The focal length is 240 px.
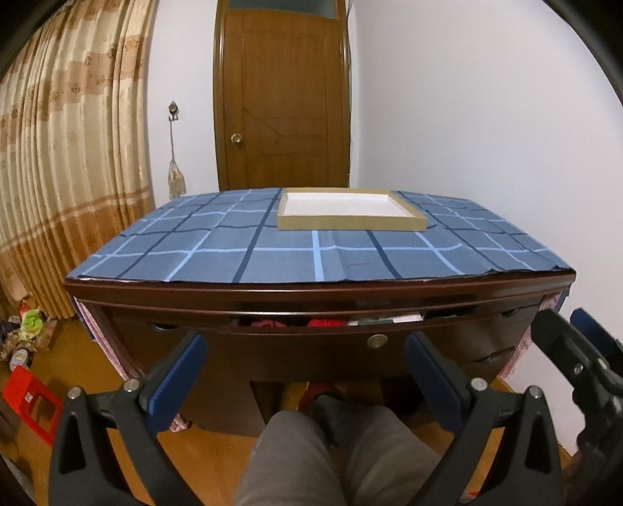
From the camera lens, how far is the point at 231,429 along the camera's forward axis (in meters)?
0.66

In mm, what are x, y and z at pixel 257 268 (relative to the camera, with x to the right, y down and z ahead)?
(-68, 4, 341)

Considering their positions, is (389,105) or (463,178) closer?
(463,178)

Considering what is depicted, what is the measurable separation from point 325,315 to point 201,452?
2.707ft

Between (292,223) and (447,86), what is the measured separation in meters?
1.02

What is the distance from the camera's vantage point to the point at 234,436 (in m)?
0.72

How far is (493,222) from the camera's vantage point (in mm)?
566

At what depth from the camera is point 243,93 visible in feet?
3.78

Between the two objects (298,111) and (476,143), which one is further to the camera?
(298,111)

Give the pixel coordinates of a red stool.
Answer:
(30, 405)

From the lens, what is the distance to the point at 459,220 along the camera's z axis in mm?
559

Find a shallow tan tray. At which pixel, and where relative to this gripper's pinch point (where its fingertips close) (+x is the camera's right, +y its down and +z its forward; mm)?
[350,224], offset (94, -119, 340)

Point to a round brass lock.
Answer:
(375,341)

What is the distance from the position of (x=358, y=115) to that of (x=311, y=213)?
4.421 feet

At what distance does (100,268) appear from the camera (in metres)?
0.34

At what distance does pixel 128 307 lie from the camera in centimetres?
33.2

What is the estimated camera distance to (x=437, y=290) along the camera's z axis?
1.024 ft

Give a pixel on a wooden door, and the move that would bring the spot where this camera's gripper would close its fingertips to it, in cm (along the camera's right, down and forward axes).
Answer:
[280, 97], offset (-14.9, -110.7, 111.0)

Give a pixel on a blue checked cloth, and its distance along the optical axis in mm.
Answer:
(272, 241), 418 mm

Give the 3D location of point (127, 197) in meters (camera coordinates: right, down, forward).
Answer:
(-0.995, -0.380, 1.027)

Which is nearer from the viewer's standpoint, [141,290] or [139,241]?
[141,290]

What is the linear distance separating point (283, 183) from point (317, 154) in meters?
0.32
